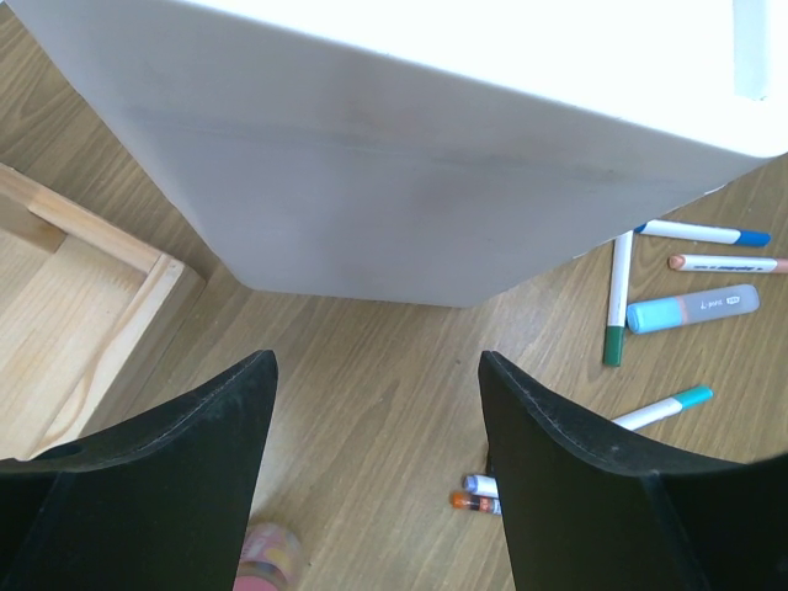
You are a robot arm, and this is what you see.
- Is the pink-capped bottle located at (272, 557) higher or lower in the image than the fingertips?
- The pink-capped bottle located at (272, 557) is lower in the image.
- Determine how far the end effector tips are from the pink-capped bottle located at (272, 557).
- About 17.8 centimetres from the pink-capped bottle located at (272, 557).
